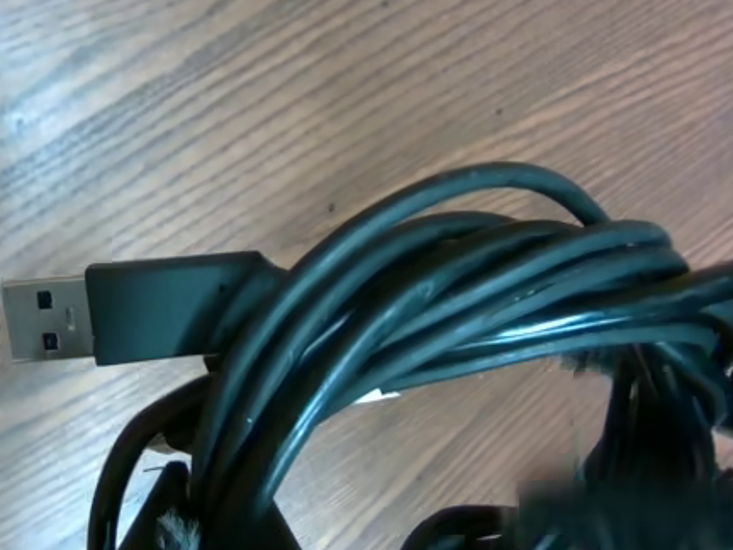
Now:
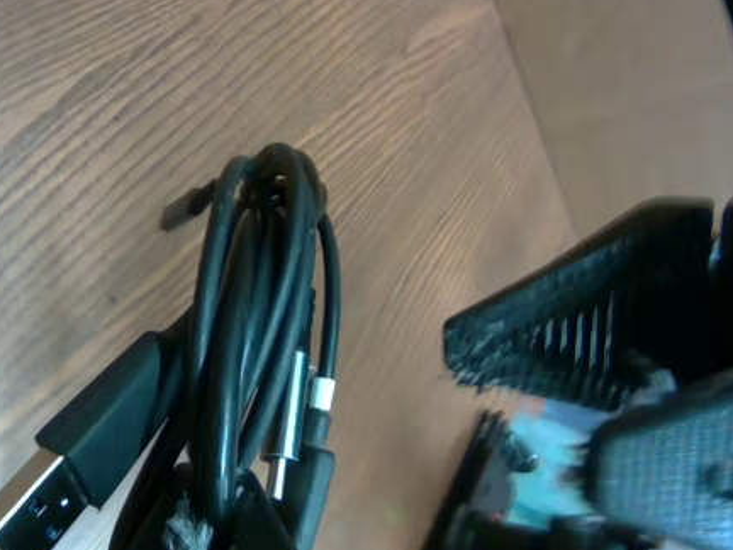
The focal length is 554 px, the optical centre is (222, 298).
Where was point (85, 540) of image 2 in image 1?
hidden
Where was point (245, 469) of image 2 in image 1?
on the gripper
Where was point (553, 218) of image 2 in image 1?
out of view
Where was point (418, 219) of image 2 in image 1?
[702, 210]
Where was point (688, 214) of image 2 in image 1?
moved
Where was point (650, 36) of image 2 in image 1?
out of view
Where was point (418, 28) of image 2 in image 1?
out of view
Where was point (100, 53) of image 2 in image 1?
out of view
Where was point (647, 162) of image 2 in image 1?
out of view
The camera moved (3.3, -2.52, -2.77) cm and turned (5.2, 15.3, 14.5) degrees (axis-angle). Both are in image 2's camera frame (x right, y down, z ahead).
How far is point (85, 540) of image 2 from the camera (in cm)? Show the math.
In image 1: hidden, so can't triangulate
Depth: about 30.4 cm
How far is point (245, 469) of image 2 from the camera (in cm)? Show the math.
In image 1: it moves with the camera, so can't triangulate
Depth: about 8.9 cm
